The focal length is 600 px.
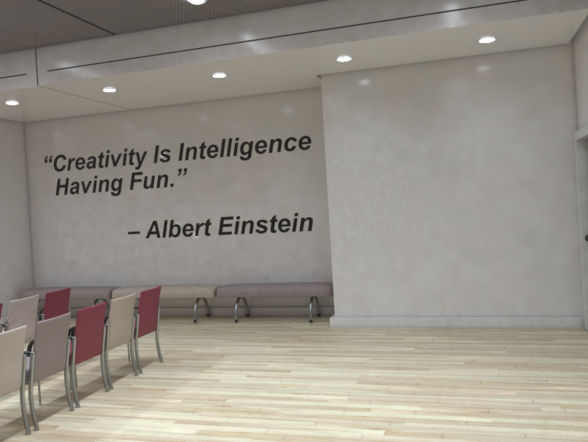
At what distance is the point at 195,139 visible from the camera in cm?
989

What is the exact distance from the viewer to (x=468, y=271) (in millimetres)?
7974

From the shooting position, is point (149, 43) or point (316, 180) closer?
point (149, 43)

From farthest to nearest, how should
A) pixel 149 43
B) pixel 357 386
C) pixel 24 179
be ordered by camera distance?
pixel 24 179 → pixel 149 43 → pixel 357 386

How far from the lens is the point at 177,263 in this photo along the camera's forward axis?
10076mm

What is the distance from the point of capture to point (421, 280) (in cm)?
815

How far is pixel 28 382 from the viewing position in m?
4.93

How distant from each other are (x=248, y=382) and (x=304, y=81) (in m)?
4.59

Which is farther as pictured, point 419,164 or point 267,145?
point 267,145

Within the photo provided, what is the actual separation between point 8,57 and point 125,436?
569 cm

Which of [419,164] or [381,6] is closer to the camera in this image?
[381,6]

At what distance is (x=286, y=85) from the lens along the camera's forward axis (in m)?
8.96

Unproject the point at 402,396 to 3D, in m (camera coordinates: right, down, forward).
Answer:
(0.95, 1.53, 5.34)

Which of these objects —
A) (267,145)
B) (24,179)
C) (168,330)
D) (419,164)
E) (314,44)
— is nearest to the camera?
(314,44)

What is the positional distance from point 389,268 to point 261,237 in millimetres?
2319

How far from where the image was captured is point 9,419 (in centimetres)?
526

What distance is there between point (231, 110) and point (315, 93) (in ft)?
4.61

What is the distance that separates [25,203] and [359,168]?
6.25 meters

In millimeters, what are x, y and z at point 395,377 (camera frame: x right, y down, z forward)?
(987, 1513, 5919)

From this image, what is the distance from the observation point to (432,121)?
8017 millimetres

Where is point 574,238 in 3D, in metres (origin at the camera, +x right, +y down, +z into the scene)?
(3.47, 0.21, 7.61)

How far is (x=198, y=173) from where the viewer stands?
9901mm

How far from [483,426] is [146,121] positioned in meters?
7.51
